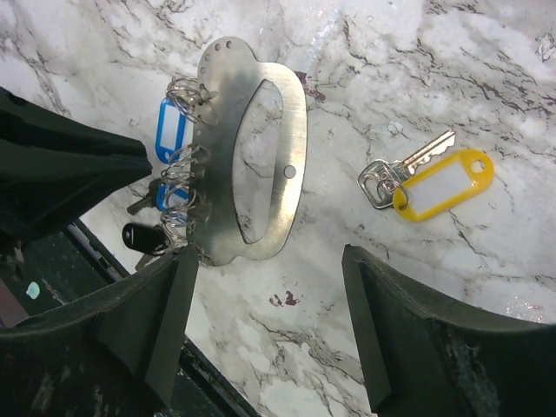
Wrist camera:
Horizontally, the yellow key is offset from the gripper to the right.
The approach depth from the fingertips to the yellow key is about 1.5 inches.
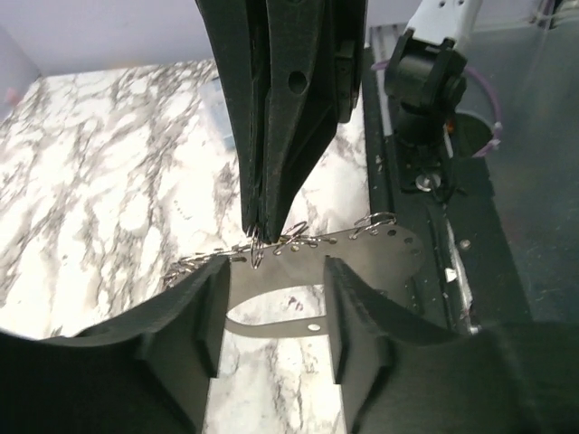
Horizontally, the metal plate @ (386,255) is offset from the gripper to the right.
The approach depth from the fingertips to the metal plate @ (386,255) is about 0.9 inches.
